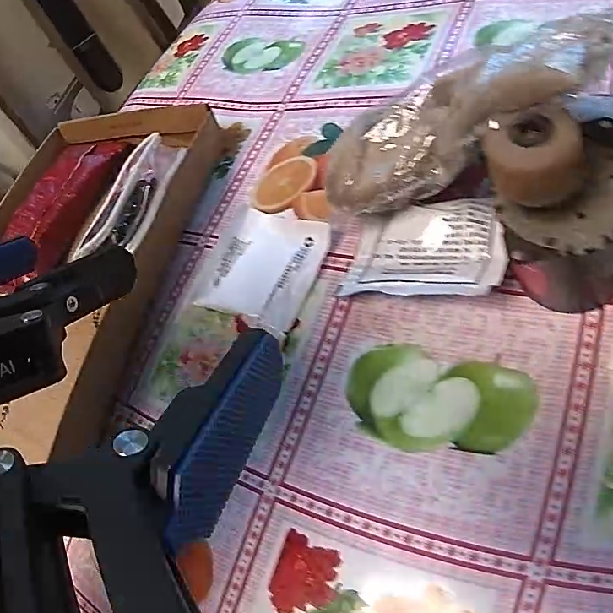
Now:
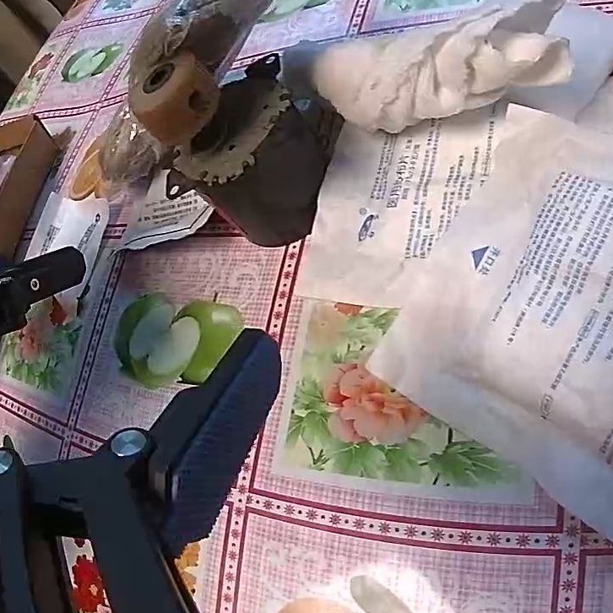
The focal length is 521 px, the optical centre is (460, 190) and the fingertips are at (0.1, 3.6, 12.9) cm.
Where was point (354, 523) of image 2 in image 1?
out of view
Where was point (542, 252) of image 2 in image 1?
out of view
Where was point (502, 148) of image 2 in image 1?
out of view
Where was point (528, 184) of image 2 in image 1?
out of view
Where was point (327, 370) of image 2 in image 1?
out of view
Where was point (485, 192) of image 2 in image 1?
out of view
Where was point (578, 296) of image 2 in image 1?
out of view
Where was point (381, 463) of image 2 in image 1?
out of view
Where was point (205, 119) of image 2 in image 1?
[575, 185]
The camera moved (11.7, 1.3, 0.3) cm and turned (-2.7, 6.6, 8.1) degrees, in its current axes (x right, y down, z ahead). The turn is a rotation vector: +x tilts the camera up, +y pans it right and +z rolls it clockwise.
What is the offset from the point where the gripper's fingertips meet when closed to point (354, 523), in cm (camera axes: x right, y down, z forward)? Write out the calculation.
Match in image 1: out of view, so can't triangulate
Depth ≈ 15.4 cm
Right of the camera ≈ -3.7 cm
Down from the camera ≈ 11.7 cm
Offset = (right, down, depth) - fingertips = (-3.7, 11.7, 15.4) - (0.1, 3.6, 12.9) = (-3.8, 8.1, 2.5) cm
Would closing now pinch that exact spot? no
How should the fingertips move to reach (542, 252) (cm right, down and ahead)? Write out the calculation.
Match in image 1: out of view, so can't triangulate
Depth ≈ 16.8 cm
Right of the camera = (x - centre x) × depth / focal length = (542 - 460) × 16.8 / 521 = 2.6 cm
Down from the camera = (y - centre y) × depth / focal length = (252 - 190) × 16.8 / 521 = 2.0 cm
Offset = (right, down, depth) - fingertips = (2.6, 2.0, 16.8) - (0.1, 3.6, 12.9) = (2.5, -1.6, 3.9) cm
Would closing now pinch that exact spot? no
